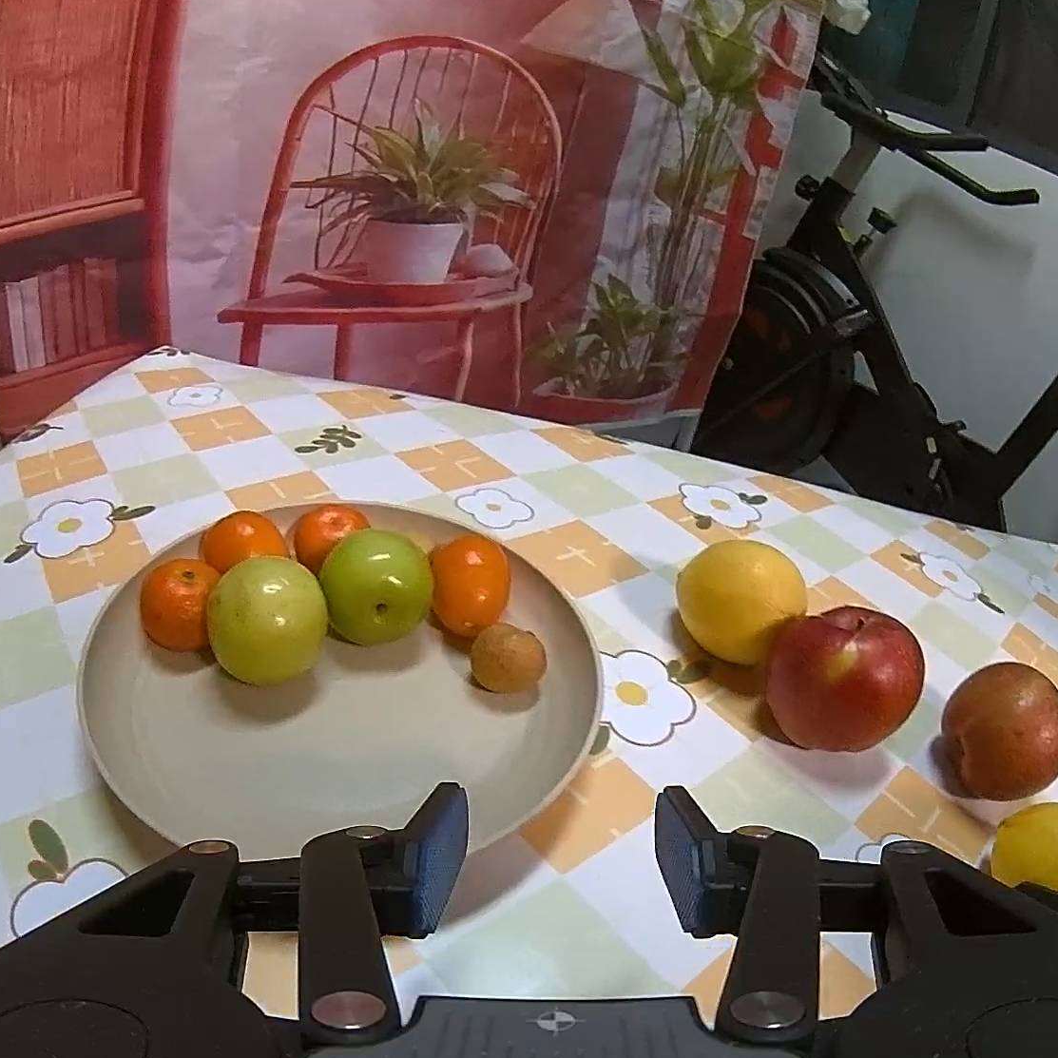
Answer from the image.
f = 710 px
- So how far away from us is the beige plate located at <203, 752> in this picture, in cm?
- 22.5 cm
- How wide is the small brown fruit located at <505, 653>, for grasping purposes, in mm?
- 29 mm
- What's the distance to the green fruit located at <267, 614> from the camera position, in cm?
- 23.1 cm
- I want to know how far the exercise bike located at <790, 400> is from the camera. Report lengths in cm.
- 132.4 cm
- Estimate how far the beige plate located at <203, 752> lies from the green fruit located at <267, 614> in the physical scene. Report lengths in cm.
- 5.4 cm
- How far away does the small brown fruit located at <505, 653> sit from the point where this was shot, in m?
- 0.265 m
